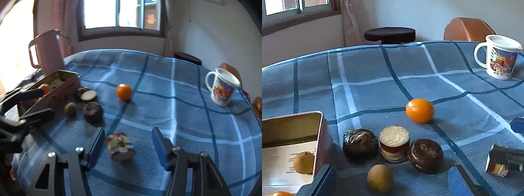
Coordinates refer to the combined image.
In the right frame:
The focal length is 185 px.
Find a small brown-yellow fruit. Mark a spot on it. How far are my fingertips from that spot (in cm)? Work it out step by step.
Where the fingertips would meet: at (390, 166), depth ≈ 13.1 cm
Small brown-yellow fruit: at (380, 178), depth ≈ 16.5 cm
Forward = object depth - fingertip depth = 16.5 - 13.1 = 3.4 cm
Right of the fingertips ≈ -1.0 cm
Down from the fingertips ≈ 2.1 cm
Distance = sqrt(forward^2 + right^2 + down^2) = sqrt(3.4^2 + (-1.0)^2 + 2.1^2) = 4.1 cm
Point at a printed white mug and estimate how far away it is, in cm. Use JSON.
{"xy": [500, 56], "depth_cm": 36.4}
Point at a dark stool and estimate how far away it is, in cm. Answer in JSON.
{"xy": [389, 35], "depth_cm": 191.7}
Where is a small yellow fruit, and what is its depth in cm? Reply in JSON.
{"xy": [304, 163], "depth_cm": 17.9}
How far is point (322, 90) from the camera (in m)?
0.34
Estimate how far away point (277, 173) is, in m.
0.18
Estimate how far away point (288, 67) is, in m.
0.36
